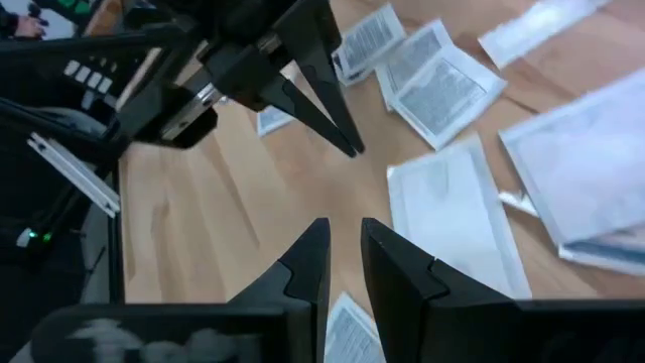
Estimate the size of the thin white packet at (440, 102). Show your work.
True span ≈ 4.9 cm
Endpoints: (414, 129), (479, 64)
Apparent span = √((479 - 414)² + (129 - 64)²) = 92 px
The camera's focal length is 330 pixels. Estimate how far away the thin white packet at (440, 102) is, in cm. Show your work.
Depth = focal length · true span / apparent span = 330 · 4.9 / 92 = 17.6 cm
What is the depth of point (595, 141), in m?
0.134
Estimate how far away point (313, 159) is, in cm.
23.8
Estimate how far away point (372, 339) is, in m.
0.163
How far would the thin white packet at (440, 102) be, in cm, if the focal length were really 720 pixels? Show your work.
Depth = focal length · true span / apparent span = 720 · 4.9 / 92 = 38.3 cm
